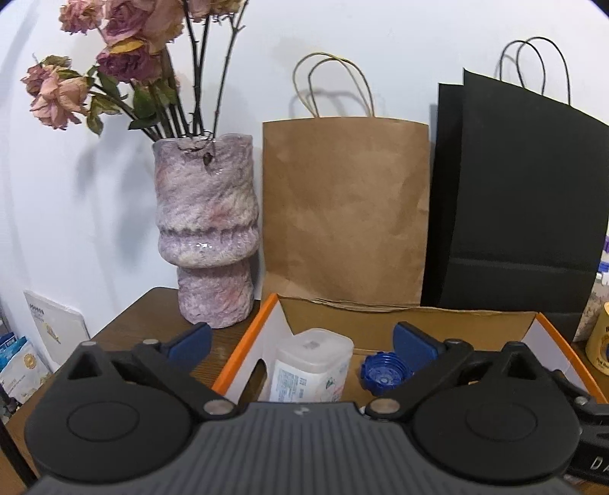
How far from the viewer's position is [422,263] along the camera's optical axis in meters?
0.315

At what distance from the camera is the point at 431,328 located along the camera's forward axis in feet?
0.944

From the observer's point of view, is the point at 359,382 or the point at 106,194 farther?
the point at 106,194

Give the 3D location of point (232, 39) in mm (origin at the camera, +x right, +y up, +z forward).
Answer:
(-62, 190, 192)

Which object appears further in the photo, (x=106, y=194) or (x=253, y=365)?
(x=106, y=194)

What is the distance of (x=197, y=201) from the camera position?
11.10 inches

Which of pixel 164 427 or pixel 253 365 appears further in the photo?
pixel 253 365

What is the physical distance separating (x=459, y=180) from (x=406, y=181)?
6.8 centimetres

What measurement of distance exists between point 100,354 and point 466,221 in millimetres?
302

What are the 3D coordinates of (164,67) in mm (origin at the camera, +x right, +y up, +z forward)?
(-131, 176, 201)

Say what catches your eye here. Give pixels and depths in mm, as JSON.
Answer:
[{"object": "blue ribbed cap", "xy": [382, 375], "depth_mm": 254}, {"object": "white plastic container", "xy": [312, 366], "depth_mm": 172}, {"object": "open cardboard box", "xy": [243, 342], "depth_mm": 225}, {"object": "black paper bag", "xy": [517, 197], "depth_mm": 234}, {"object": "brown paper bag", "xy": [342, 213], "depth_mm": 320}]

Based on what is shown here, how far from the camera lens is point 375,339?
30.6 cm

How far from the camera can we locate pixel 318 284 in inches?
13.82

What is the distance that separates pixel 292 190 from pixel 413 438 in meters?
0.313

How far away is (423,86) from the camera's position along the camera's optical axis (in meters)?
0.305

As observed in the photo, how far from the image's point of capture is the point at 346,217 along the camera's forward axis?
1.050 feet

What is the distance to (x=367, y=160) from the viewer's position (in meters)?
0.300

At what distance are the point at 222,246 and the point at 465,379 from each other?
27.4 cm
